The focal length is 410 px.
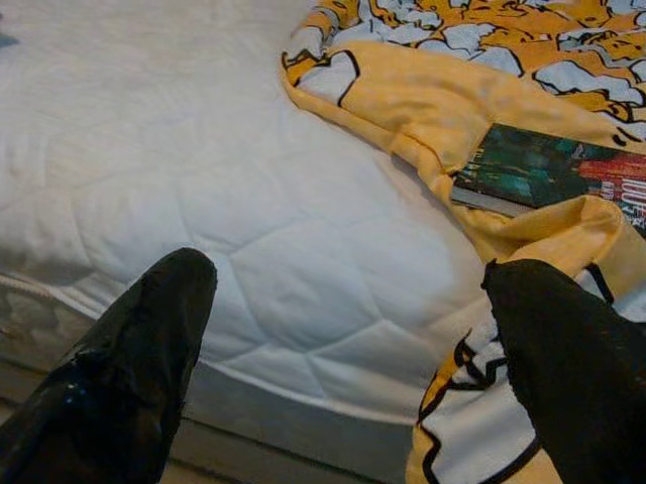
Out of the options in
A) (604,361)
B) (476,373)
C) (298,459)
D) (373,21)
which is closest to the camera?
(604,361)

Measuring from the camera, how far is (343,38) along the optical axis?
639mm

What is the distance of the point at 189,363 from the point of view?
8.1 centimetres

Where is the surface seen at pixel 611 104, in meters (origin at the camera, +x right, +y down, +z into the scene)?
(0.354, -0.165, 0.492)

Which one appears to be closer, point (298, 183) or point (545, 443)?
point (545, 443)

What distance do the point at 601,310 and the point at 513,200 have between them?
0.902 ft

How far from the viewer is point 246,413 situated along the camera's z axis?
1.458 feet

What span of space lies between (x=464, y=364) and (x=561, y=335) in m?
0.21

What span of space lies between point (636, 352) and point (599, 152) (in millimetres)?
384

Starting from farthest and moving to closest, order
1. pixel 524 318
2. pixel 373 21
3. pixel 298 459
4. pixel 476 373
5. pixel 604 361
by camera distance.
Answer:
pixel 373 21
pixel 298 459
pixel 476 373
pixel 524 318
pixel 604 361

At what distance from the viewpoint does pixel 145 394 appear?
2.59 inches

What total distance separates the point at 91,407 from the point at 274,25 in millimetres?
828

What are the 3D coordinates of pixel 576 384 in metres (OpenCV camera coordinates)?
(0.043, 0.024, 0.068)

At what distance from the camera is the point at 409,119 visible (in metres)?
0.42

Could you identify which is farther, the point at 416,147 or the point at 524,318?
the point at 416,147

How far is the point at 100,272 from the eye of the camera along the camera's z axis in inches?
15.09

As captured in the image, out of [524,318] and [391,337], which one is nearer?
[524,318]

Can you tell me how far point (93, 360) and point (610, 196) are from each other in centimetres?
37.4

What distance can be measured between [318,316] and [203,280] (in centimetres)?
25.4

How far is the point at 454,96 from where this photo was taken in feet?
1.39

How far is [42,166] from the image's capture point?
17.61 inches

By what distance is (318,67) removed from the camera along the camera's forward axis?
1.733ft

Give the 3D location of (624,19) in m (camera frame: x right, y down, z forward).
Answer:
(0.553, -0.402, 0.738)
